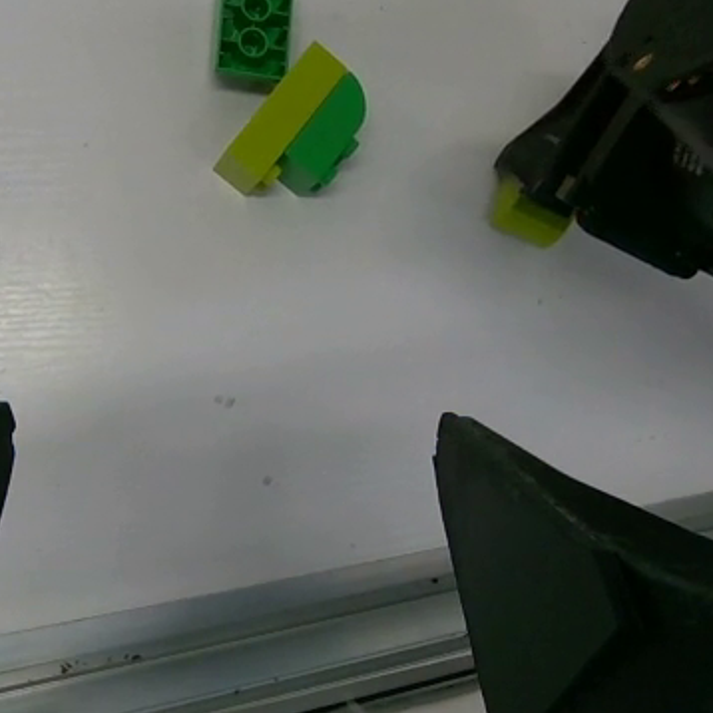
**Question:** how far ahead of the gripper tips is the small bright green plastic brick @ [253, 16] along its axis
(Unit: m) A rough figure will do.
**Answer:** 0.24 meters more.

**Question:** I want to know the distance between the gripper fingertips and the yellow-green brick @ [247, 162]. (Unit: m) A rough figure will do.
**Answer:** Approximately 0.19 meters.

